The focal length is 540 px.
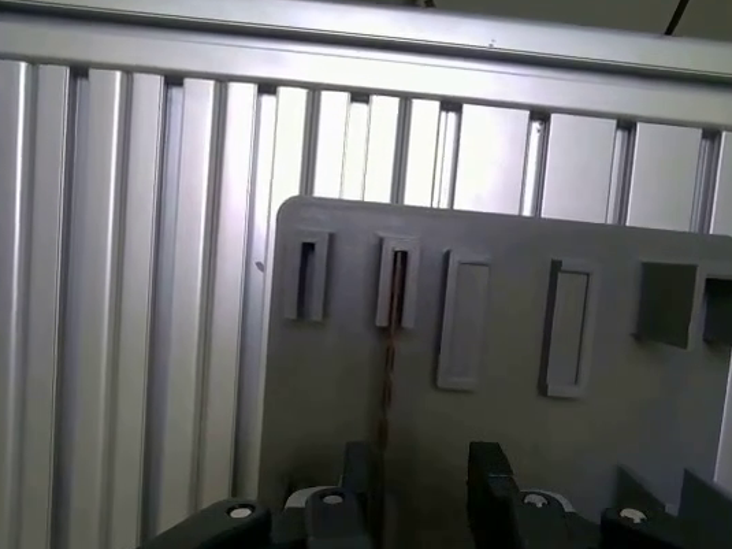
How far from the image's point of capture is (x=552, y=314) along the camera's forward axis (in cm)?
22.9

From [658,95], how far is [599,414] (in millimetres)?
144

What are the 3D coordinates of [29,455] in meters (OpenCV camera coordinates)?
(-0.149, 0.080, 0.238)

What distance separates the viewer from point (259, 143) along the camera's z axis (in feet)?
0.775

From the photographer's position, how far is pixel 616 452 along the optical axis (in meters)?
0.237

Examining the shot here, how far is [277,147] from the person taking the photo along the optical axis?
0.235 m

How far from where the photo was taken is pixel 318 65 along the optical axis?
0.767 feet

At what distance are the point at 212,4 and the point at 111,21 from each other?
0.146 ft

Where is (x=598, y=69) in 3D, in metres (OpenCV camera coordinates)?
(0.103, -0.091, 0.239)

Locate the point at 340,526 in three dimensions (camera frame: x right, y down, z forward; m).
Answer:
(-0.005, 0.047, 0.098)

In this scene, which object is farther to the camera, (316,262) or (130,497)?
(130,497)

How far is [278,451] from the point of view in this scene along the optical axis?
0.234 metres

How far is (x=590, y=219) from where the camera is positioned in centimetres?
23.8

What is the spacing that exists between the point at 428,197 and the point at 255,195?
0.247 ft

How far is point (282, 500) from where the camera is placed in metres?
0.231

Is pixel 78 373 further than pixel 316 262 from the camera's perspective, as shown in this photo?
Yes

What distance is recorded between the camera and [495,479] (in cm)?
12.2

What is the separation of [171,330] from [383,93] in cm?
13.8

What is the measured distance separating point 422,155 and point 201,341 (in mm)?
126

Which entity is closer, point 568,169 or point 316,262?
point 316,262

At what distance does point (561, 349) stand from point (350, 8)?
6.71 inches
